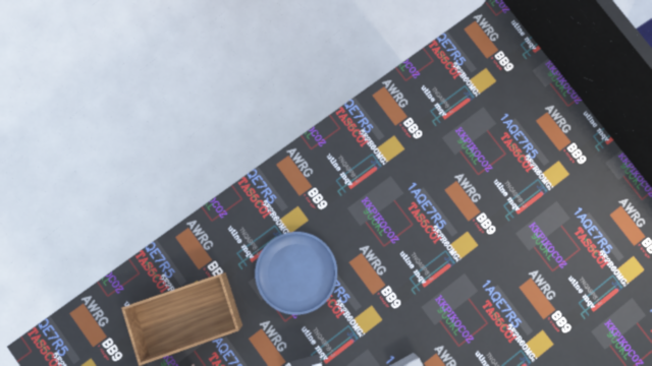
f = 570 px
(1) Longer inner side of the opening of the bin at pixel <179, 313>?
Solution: ~0.147 meters.
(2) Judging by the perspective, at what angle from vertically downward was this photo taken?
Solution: ~7 deg.
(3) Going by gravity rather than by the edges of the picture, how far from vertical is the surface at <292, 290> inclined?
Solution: ~90 deg.
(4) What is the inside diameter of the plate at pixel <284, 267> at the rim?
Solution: ~0.124 meters.
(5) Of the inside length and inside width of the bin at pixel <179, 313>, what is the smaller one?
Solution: ~0.081 meters.
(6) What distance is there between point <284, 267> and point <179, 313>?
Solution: ~0.180 meters.
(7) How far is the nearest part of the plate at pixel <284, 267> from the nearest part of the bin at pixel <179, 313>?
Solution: ~0.042 meters.
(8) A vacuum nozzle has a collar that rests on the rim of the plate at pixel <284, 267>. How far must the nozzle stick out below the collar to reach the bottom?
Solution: ~0.012 meters.
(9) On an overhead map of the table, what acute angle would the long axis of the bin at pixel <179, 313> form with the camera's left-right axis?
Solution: ~19 deg.
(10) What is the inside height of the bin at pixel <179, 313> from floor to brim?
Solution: ~0.053 meters.
